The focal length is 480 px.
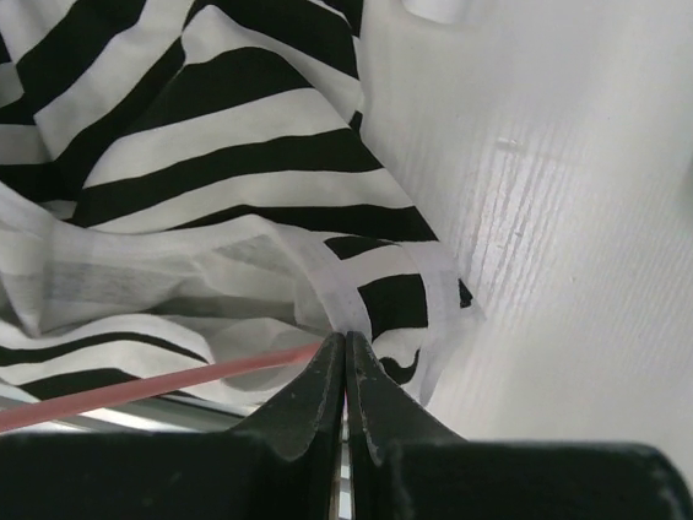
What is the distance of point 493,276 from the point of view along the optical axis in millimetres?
252

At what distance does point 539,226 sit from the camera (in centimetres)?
24.4

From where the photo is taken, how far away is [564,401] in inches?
10.47

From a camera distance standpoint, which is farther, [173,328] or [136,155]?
[173,328]

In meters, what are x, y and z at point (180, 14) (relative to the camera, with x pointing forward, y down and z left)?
(0.209, -0.106, 0.071)

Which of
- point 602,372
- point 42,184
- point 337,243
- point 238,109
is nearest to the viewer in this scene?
point 238,109

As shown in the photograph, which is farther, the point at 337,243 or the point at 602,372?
the point at 602,372

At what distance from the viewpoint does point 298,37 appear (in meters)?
0.201

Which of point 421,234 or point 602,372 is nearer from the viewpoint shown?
point 421,234

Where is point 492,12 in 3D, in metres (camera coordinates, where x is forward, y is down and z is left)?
(0.223, -0.114, -0.068)

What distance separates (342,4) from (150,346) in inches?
7.42

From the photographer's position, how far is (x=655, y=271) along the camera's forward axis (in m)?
0.244

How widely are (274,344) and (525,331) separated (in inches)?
5.32

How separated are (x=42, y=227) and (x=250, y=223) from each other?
0.288 ft

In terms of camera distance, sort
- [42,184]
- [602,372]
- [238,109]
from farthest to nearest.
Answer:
[602,372]
[42,184]
[238,109]

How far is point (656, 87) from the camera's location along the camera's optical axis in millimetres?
223

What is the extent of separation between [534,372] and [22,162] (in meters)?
0.283

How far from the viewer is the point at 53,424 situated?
302 millimetres

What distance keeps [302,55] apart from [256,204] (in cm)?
7.0

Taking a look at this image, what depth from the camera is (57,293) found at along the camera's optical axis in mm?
226

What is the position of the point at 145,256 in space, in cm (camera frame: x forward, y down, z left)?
(24.4, -0.1, 10.1)

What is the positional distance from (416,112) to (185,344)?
0.161 metres

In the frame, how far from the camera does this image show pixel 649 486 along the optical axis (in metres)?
0.031
